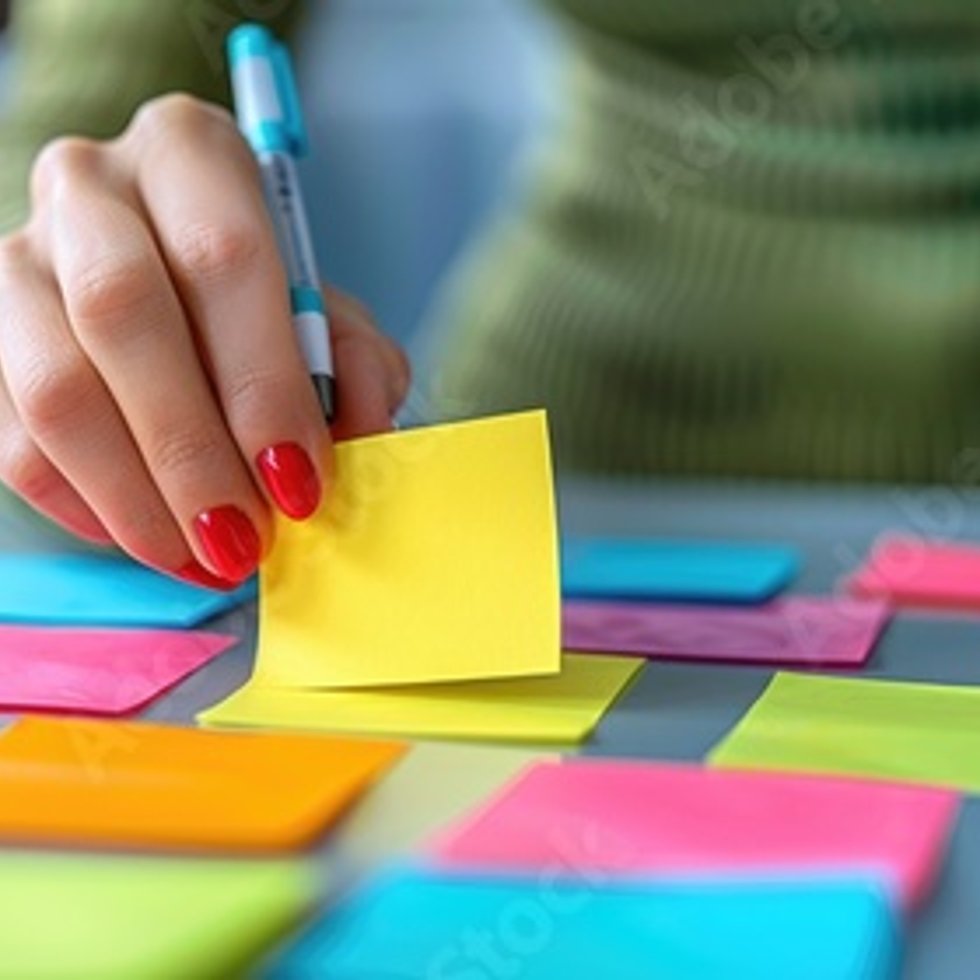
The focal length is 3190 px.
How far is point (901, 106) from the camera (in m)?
0.956
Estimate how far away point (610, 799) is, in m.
0.518
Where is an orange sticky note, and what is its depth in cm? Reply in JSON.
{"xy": [138, 789], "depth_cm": 51.9}
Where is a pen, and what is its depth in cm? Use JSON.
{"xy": [281, 183], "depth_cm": 69.5}
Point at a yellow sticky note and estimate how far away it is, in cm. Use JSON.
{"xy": [446, 705], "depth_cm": 57.7}
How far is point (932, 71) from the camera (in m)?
0.938
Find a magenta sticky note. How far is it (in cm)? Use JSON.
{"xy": [701, 824], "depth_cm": 50.5}
